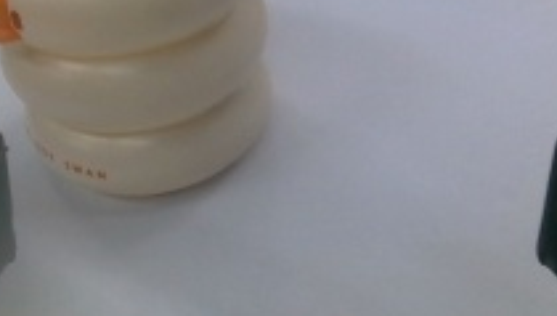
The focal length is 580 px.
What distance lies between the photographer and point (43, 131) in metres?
0.206

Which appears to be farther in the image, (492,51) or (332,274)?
(492,51)

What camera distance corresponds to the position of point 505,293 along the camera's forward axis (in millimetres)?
190

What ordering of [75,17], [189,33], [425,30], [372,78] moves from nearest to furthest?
[75,17]
[189,33]
[372,78]
[425,30]

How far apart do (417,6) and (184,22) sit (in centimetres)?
18.2

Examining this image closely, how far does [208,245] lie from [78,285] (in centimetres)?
4.6

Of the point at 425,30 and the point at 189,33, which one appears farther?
the point at 425,30

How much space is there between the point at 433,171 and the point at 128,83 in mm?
121

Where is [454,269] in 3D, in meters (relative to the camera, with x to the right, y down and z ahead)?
(0.057, 0.036, 0.197)

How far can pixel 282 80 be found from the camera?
0.273m

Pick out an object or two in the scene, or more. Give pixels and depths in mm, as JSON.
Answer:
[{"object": "cream ringed holder", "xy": [128, 35], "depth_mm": 168}]

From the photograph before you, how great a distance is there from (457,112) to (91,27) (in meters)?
0.160

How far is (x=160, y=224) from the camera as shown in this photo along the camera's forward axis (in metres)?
0.212

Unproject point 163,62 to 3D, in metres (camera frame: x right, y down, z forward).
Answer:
(-0.037, -0.031, 0.182)

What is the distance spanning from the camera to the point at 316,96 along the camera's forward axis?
26.4 centimetres

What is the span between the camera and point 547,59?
27.8 centimetres

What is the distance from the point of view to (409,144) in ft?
0.786

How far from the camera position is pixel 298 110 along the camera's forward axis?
25.7 centimetres
